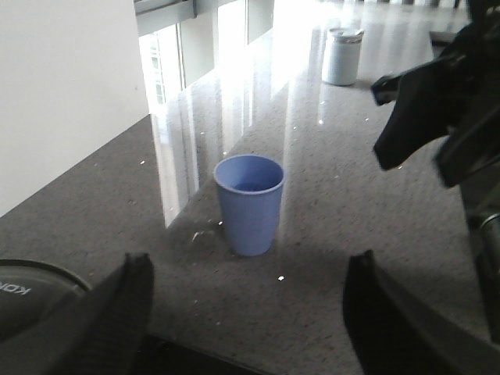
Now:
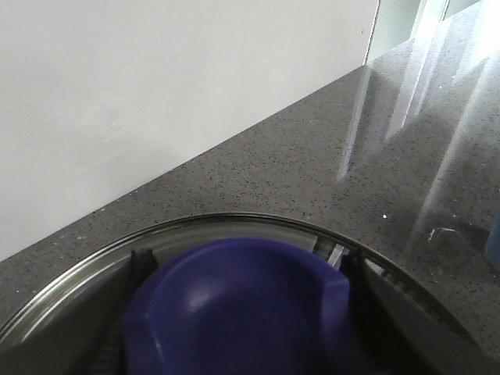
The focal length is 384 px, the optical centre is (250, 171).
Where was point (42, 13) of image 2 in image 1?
out of view
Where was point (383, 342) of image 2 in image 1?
on the gripper
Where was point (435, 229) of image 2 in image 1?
[194, 234]
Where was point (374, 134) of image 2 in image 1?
[154, 171]
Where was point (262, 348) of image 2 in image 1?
out of view
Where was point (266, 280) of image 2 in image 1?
moved
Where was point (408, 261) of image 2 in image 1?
[170, 264]
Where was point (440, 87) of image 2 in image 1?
[210, 121]
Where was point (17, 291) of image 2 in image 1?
out of view
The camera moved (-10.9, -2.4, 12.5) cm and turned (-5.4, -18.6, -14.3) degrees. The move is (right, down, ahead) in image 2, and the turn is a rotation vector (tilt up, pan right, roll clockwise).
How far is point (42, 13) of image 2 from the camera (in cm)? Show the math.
Same point in image 1: out of view, so can't triangulate
Depth by eye ≈ 27.2 cm
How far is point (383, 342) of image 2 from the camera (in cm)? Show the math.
Same point in image 1: it moves with the camera, so can't triangulate
Depth by eye ≈ 7.6 cm
